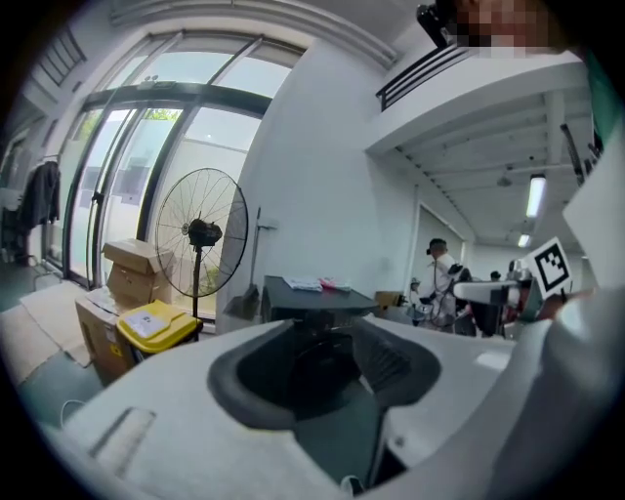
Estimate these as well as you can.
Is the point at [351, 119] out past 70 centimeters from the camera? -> yes
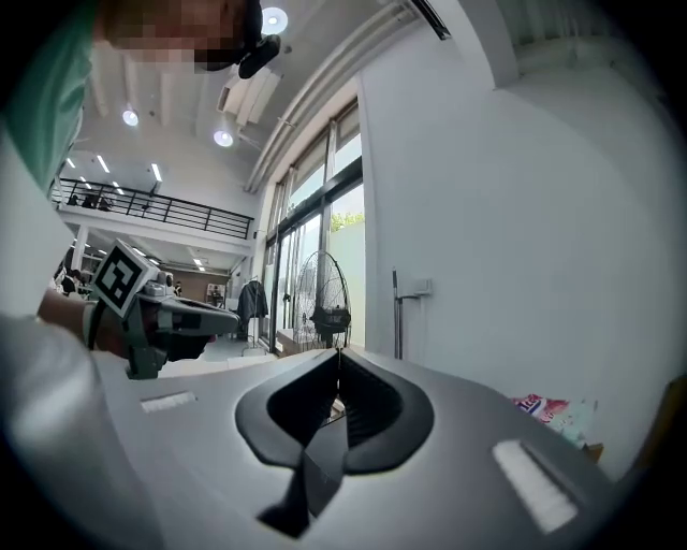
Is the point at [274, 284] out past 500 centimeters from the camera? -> no
